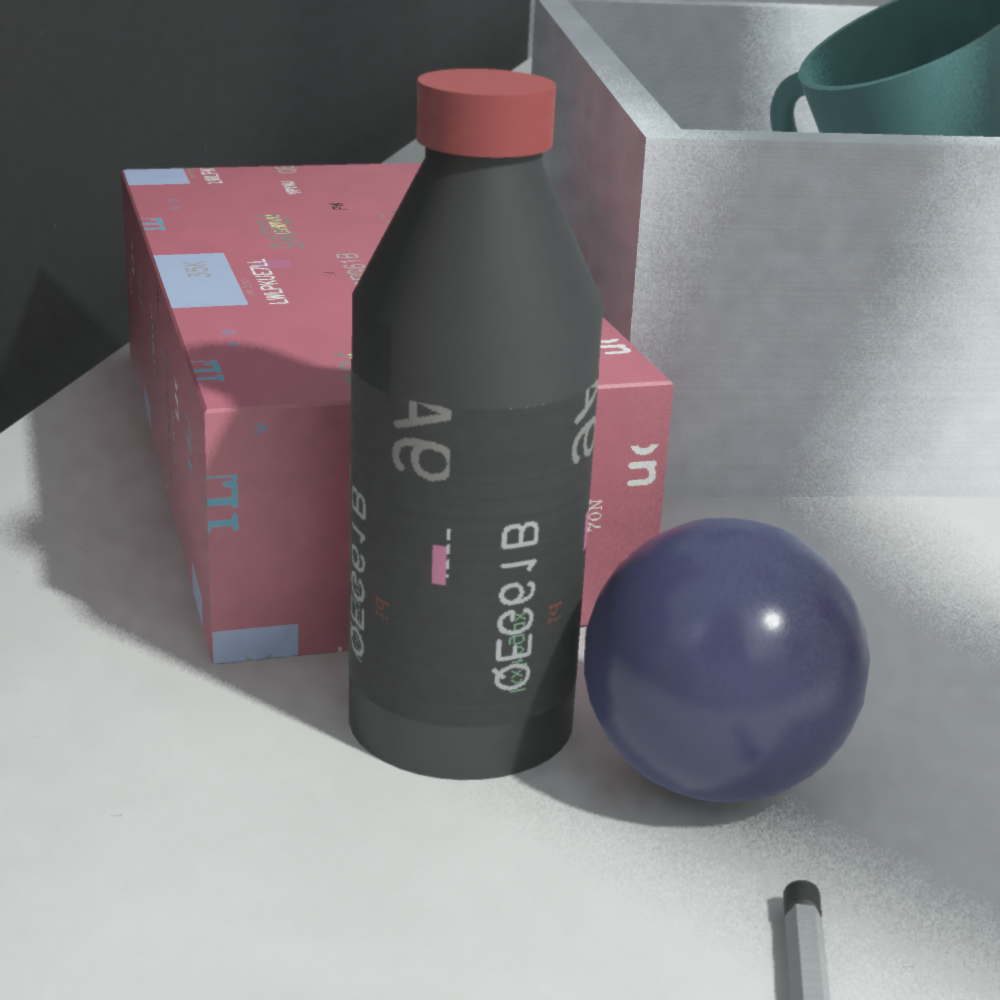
The segment joining the bottle at [471, 445] and point [59, 384] has a length of 16.2 in.
The segment joining the ball at [726, 660] and point [639, 95] has a length of 10.6 in.
The segment joining point [278, 456] and point [441, 59] has a length of 35.0 in.
The segment joining point [242, 44] and point [319, 250] has a length of 14.7 in.
Point [59, 384] sits 28.9 in from the camera.
Ranking the bottle at [471, 445] and point [441, 59] by depth, the farther comes out as point [441, 59].
The distance from the camera to the ball at [726, 660] is 14.3 in.
